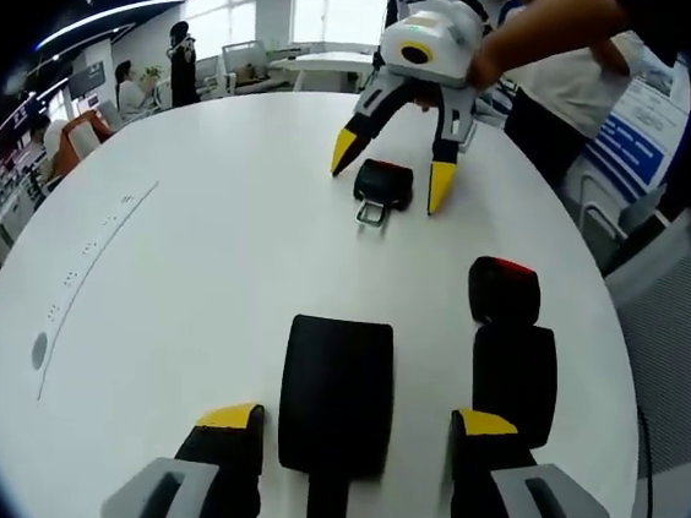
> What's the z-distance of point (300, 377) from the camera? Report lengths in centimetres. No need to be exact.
In camera coordinates, point (300, 377) has a depth of 10 centimetres.
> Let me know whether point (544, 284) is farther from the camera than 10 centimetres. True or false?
true
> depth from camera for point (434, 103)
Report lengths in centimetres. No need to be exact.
The scene depth at point (434, 103) is 24 centimetres.
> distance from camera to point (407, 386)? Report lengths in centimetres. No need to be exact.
From the lens, point (407, 386) is about 13 centimetres away.
